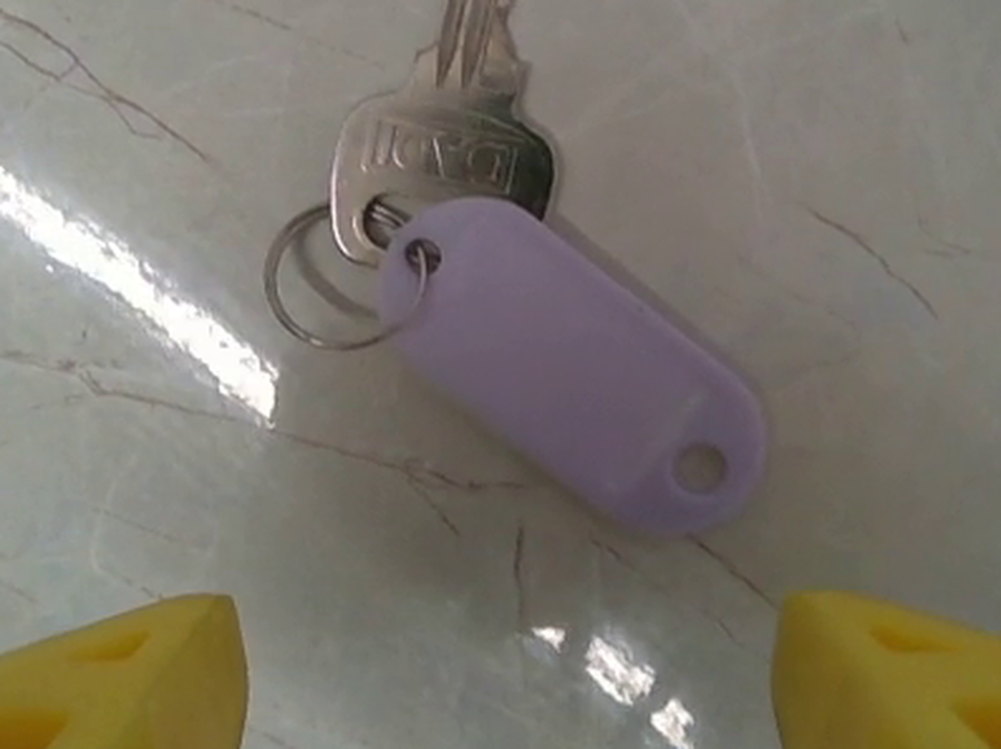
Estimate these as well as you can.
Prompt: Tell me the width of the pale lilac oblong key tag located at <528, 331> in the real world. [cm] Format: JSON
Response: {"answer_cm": 2.2}

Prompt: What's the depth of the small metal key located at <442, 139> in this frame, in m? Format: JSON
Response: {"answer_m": 0.111}

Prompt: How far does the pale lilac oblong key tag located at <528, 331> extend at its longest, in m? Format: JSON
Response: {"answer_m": 0.049}

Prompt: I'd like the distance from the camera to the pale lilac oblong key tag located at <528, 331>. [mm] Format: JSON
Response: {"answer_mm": 111}

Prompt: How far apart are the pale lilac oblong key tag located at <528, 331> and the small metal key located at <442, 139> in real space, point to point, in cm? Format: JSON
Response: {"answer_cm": 2.3}

